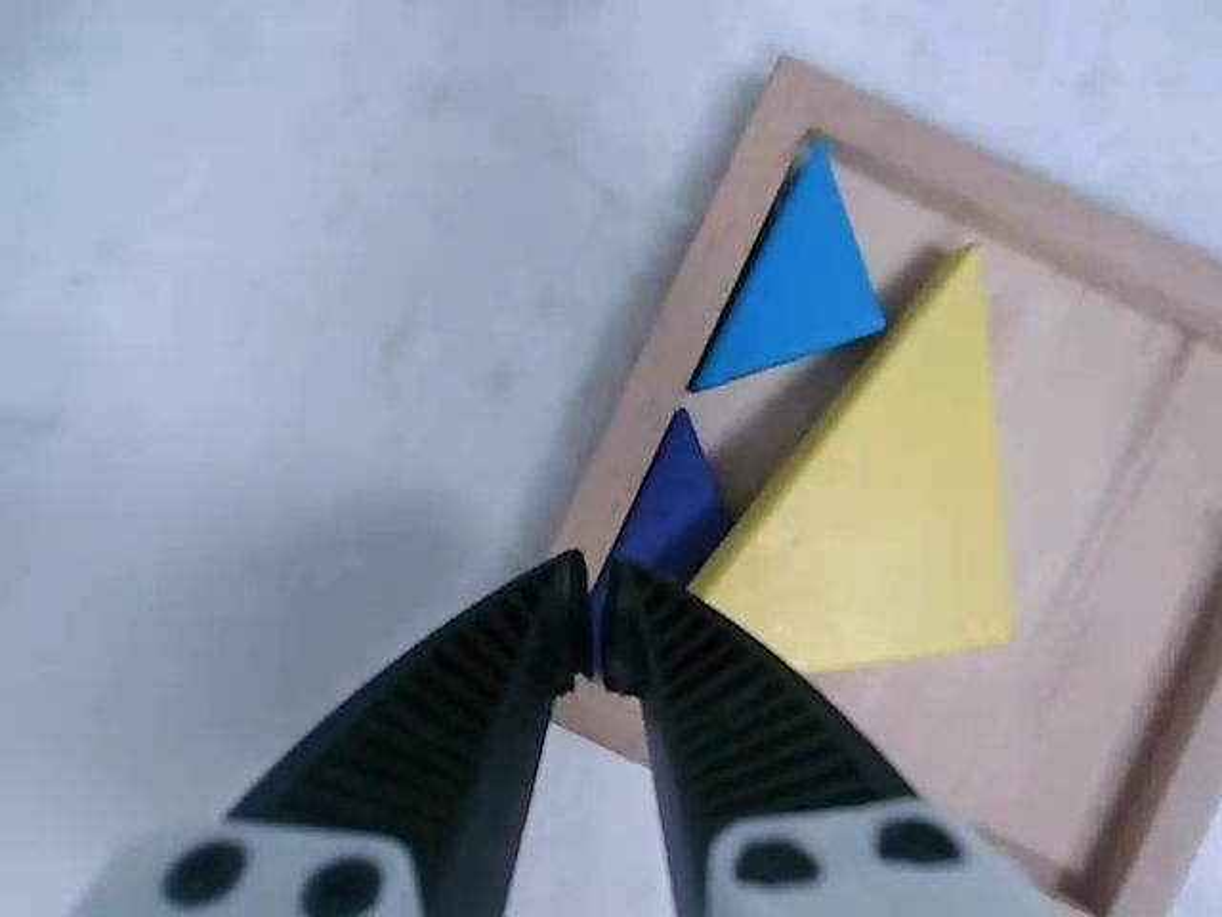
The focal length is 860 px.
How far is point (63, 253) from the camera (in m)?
0.16
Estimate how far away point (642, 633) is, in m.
0.11
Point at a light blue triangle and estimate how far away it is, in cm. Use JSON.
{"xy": [804, 279], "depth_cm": 15.3}
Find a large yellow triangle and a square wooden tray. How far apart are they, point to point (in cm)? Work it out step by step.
Large yellow triangle: pixel (881, 499), depth ≈ 15.0 cm
Square wooden tray: pixel (1070, 763), depth ≈ 16.1 cm
Offset across the image ≈ 6.3 cm
Depth offset = 16.1 - 15.0 = 1.1 cm
Straight-line distance = √(offset across the image² + depth offset²) = √(6.3² + 1.1²) = 6.4 cm
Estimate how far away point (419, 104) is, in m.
0.16
